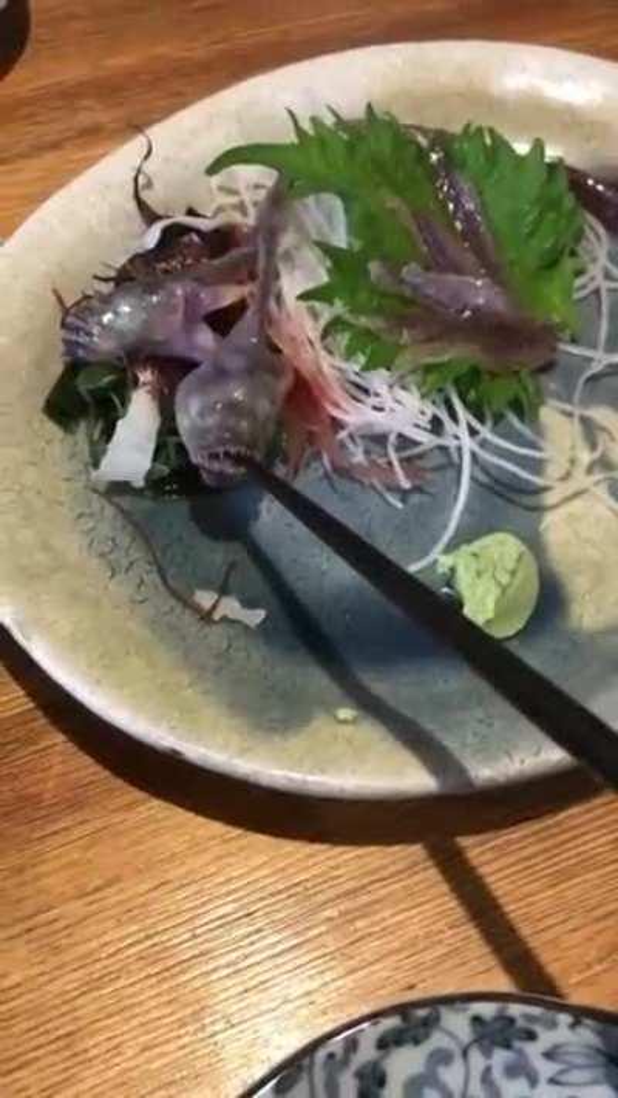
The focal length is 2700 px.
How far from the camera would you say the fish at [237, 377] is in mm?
678 mm
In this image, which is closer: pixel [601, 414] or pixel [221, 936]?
pixel [221, 936]
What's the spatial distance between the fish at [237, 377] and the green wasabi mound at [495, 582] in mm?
84 mm
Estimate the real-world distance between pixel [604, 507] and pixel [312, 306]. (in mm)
96 mm
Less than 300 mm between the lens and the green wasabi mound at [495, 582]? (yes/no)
no
